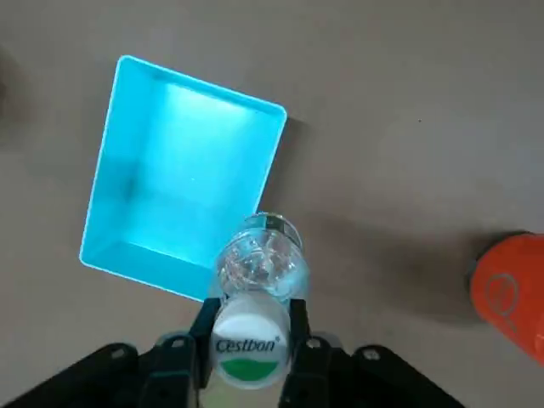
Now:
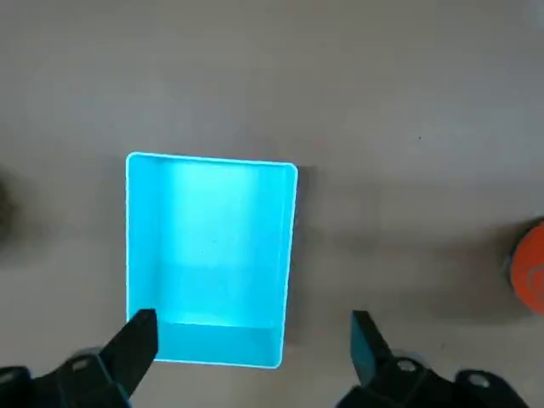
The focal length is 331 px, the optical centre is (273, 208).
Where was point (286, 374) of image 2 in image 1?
hidden
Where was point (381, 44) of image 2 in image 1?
[406, 14]
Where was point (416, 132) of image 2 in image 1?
[418, 114]
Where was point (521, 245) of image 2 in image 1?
[489, 253]
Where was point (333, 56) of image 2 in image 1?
[355, 14]
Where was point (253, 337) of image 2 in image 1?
[207, 276]
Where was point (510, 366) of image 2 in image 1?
[446, 367]
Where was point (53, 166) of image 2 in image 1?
[46, 56]
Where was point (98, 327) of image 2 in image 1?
[59, 231]
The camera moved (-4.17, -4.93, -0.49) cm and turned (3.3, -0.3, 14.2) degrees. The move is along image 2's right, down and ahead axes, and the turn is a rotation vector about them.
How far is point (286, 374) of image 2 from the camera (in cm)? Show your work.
In image 1: hidden, so can't triangulate
Depth ≈ 62.8 cm
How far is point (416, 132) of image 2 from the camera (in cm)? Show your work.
In image 1: (418, 114)
Lens distortion: small
Corrected for the turn = (418, 114) rotated by (-3.3, 0.3, -14.2) degrees = (393, 102)
Parallax in y = 102 - 132 = -30 px
Pixels from centre = 102 - 208 = -106 px
Depth = (focal length * move down - pixels from centre * move ahead) / parallax = (331 * (-4.93) - (-106) * (-0.49)) / (-30) = (-1631.83 - 51.94) / (-30) = -1683.77 / (-30) = 56.1 cm
